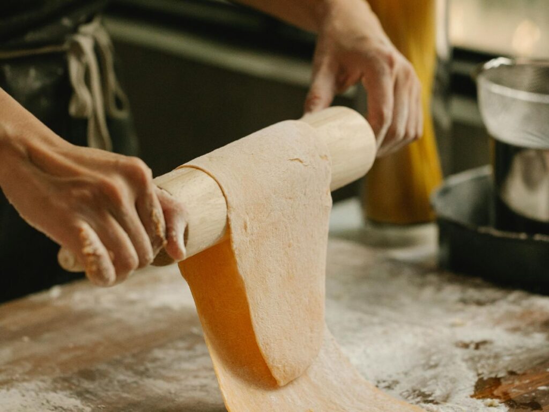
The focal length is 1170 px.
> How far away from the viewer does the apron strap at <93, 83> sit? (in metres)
1.56
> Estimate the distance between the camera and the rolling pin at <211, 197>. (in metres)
1.13
